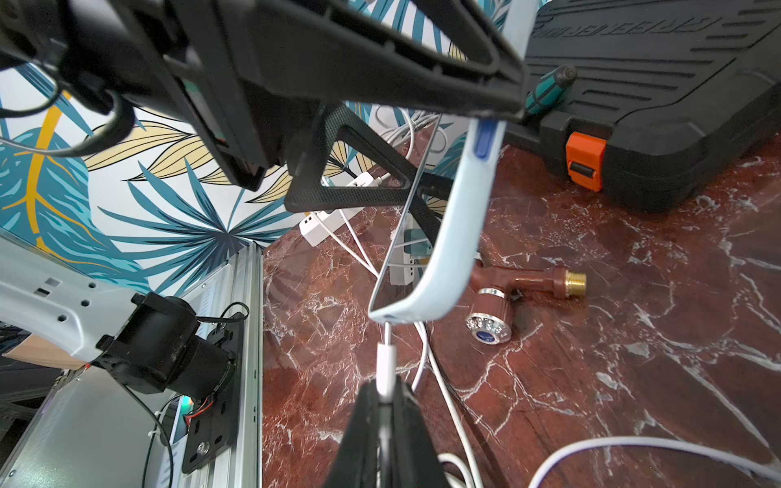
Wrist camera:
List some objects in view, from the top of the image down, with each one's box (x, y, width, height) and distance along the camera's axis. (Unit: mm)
1. teal screwdriver: [521, 65, 56, 59], 275 mm
2. brown faucet valve: [466, 261, 120, 83], 228 mm

